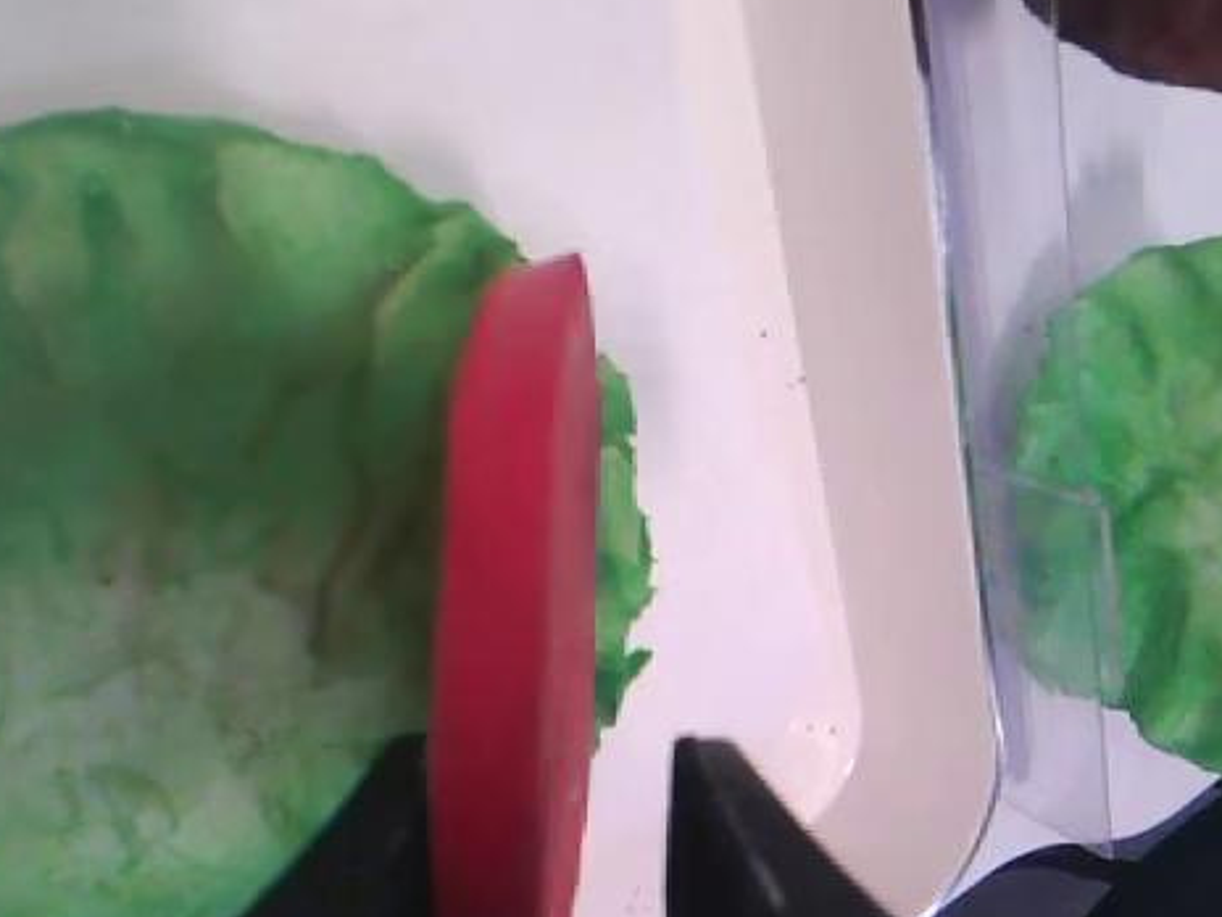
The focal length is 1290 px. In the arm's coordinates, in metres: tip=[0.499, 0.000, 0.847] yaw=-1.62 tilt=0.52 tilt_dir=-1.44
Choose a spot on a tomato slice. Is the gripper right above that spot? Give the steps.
Tomato slice: at (514, 710)
Spot straight below the gripper: (380, 629)
Error right in the picture: about -0.016 m (measured parallel to the ground, though from here the point appears right of the landing spot)
Error up in the picture: about 0.021 m (measured parallel to the ground, though from here the point appears below the landing spot)
Picture right, in the arm's axes = (cos(yaw), sin(yaw)) = (cos(-1.62), sin(-1.62)) = (-0.049, -0.999)
Picture up, in the arm's axes = (-sin(yaw), cos(yaw)) = (0.999, -0.049)
Move = error right * picture right + error up * picture up = -0.016 * (-0.049, -0.999) + 0.021 * (0.999, -0.049) = (0.022, 0.015) m
Goal = tip + move = (0.499, 0.000) + (0.022, 0.015) = (0.521, 0.015) m
Distance to move = sqrt(0.022^2 + 0.015^2) = 0.027 m
Lined up (within 0.02 m)? 0.027 >= 0.02, so no
